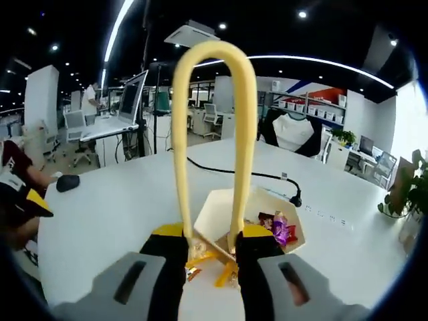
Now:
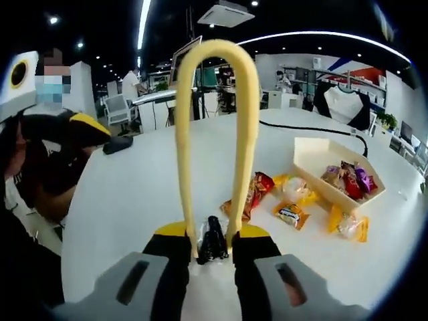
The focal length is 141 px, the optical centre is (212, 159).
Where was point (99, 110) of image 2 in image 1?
[60, 119]
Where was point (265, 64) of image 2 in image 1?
[224, 86]
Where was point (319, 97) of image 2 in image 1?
[268, 125]
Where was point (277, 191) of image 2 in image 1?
hidden
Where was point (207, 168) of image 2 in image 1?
[131, 219]
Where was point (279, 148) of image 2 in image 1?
[199, 198]
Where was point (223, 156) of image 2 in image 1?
[145, 207]
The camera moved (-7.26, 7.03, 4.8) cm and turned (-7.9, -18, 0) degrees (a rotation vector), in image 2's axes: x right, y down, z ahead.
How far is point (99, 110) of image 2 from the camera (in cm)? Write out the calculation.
Same point in image 1: (60, 119)
Lens distortion: too large to triangulate
Depth ≈ 361.0 cm
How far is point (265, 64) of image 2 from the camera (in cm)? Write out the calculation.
Same point in image 1: (224, 86)
Lens distortion: too large to triangulate
Depth ≈ 450.1 cm
